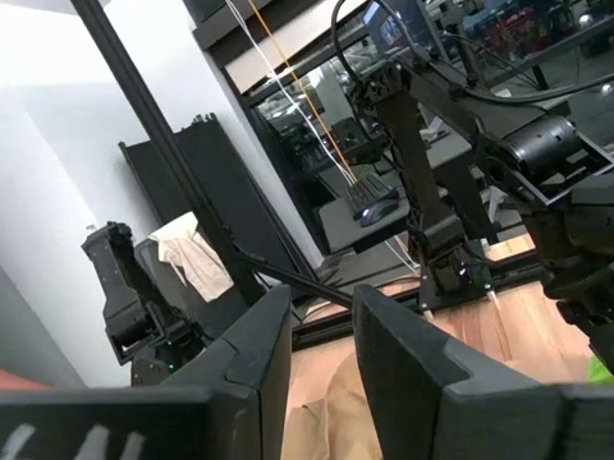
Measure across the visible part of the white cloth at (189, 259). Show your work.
Physical span ≈ 43.0 cm
Endpoints: (169, 224), (213, 299)
Apparent span = √((213 − 169)² + (299 − 224)²) = 87 px
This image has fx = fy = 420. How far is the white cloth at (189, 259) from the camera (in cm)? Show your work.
Distance from the camera = focal length × physical span / apparent span = 420 × 43.0 / 87 = 207.6 cm
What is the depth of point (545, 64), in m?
2.963
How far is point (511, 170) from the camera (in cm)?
38.8
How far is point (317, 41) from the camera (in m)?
3.346
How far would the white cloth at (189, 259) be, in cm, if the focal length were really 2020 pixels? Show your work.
Distance from the camera = focal length × physical span / apparent span = 2020 × 43.0 / 87 = 998.4 cm
